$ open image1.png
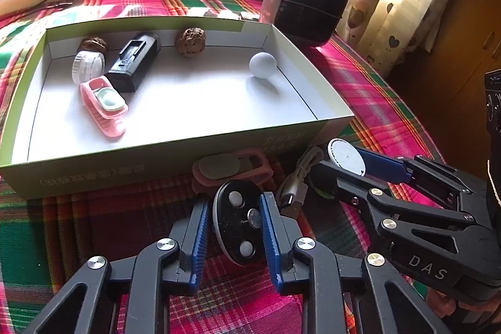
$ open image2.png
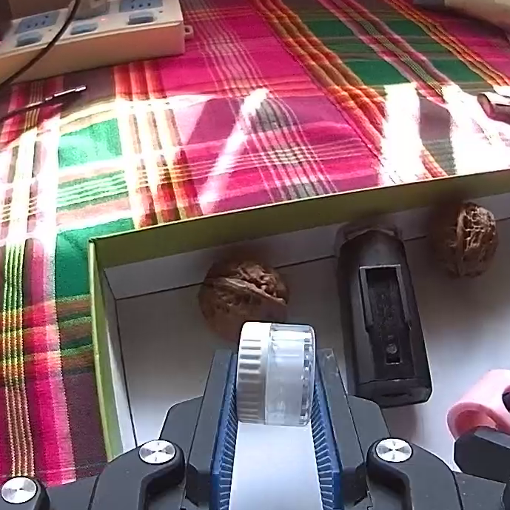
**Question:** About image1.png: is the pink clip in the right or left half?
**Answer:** Left

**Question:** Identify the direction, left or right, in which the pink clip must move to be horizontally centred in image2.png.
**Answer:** Left

